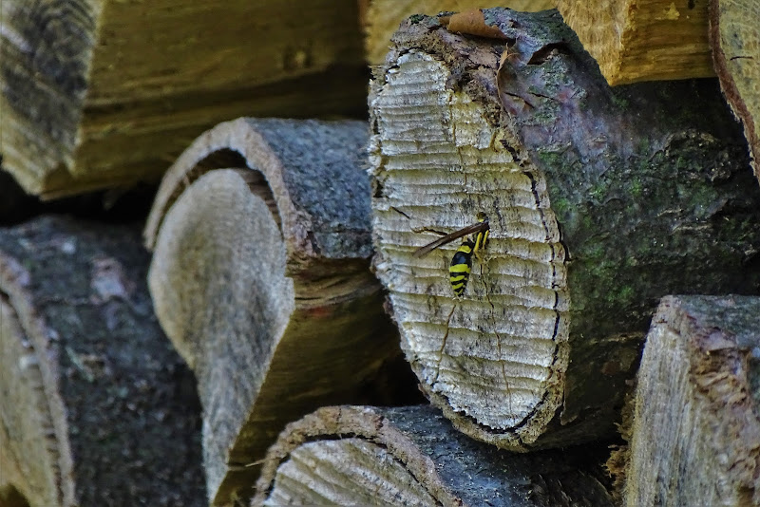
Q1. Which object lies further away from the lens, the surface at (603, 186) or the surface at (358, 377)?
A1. surface at (358, 377)

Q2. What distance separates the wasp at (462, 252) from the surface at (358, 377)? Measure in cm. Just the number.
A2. 9.7

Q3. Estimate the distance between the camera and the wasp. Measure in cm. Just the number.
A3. 32.3

